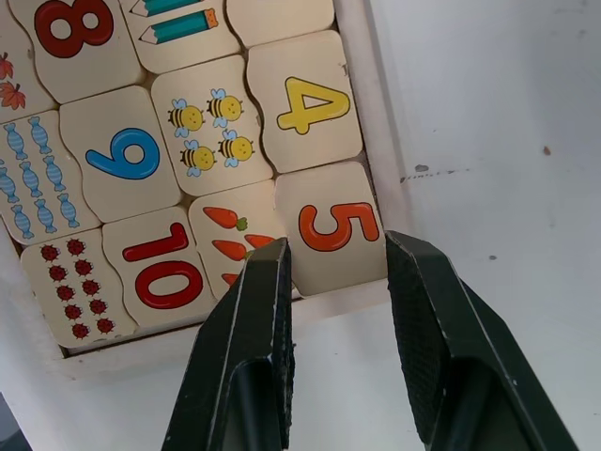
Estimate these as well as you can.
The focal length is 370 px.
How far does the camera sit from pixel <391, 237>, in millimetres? 99mm.
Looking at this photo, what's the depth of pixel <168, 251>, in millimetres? 113mm.
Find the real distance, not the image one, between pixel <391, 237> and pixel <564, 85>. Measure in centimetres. 7.1cm.
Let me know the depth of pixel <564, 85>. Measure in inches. 4.2in.
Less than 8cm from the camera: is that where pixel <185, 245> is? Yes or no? No.
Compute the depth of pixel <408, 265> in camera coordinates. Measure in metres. 0.081m.
